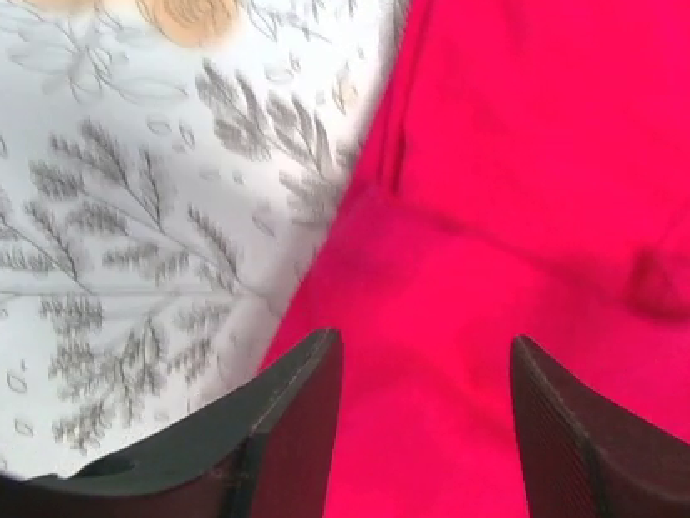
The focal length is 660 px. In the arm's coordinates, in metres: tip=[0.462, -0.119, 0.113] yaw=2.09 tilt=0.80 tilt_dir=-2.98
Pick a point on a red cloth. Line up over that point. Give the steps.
Red cloth: pixel (660, 66)
Where the gripper would land: (341, 287)
Gap right in the picture ≈ 0.117 m
Gap up in the picture ≈ 0.079 m
Picture right, in the arm's axes = (cos(yaw), sin(yaw)) = (cos(2.09), sin(2.09)) = (-0.496, 0.868)
Picture up, in the arm's axes = (-sin(yaw), cos(yaw)) = (-0.868, -0.496)
Move = gap right × picture right + gap up × picture up = 0.117 × (-0.496, 0.868) + 0.079 × (-0.868, -0.496) = (-0.127, 0.062) m
Goal = tip + move = (0.462, -0.119) + (-0.127, 0.062) = (0.335, -0.057) m
Distance to move = √((-0.127)² + 0.062²) = 0.141 m
Lined up before the move (within 0.02 m)? 0.141 ≥ 0.02, so no
